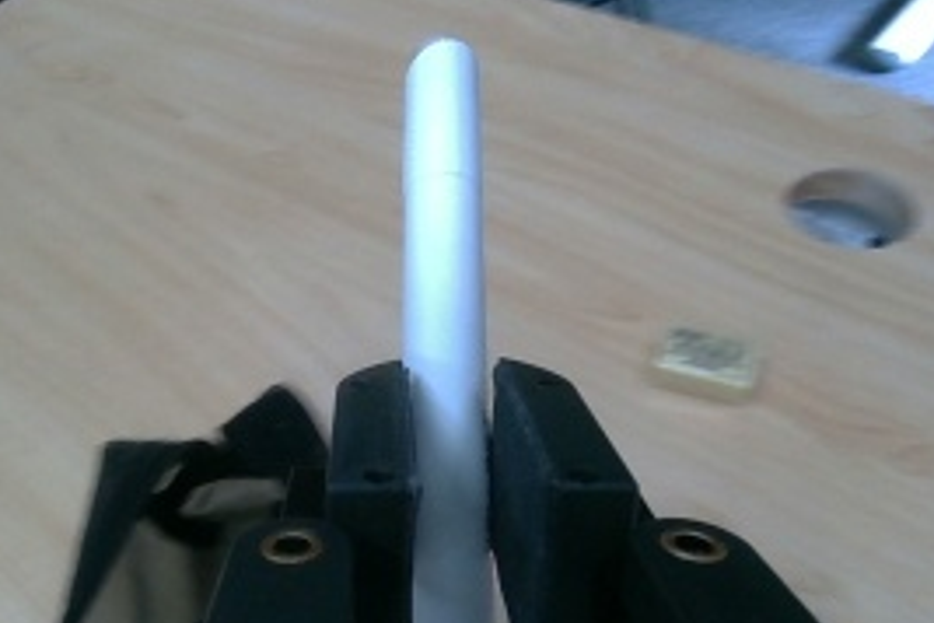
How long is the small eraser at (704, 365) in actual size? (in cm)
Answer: 3.4
